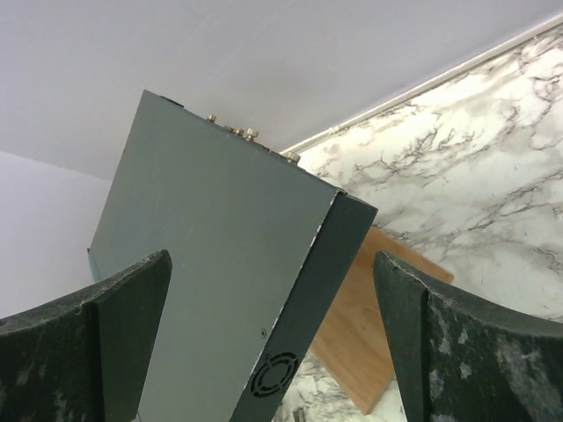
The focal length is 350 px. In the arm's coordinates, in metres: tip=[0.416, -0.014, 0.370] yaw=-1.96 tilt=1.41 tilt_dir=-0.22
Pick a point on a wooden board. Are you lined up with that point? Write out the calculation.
Wooden board: pixel (350, 346)
Where the gripper would land if lowered straight down: (520, 331)
Offset right in the picture ≈ -0.218 m
Offset up in the picture ≈ 0.001 m
Picture right, in the arm's axes = (cos(yaw), sin(yaw)) = (cos(-1.96), sin(-1.96)) = (-0.379, -0.925)
Picture up, in the arm's axes = (-sin(yaw), cos(yaw)) = (0.925, -0.379)
Move = offset right * picture right + offset up * picture up = -0.218 * (-0.379, -0.925) + 0.001 * (0.925, -0.379) = (0.084, 0.201) m
New position = tip + move = (0.416, -0.014) + (0.084, 0.201) = (0.500, 0.187) m
Distance to move = sqrt(0.084^2 + 0.201^2) = 0.218 m
Lined up (within 0.02 m)? 0.218 >= 0.02, so no
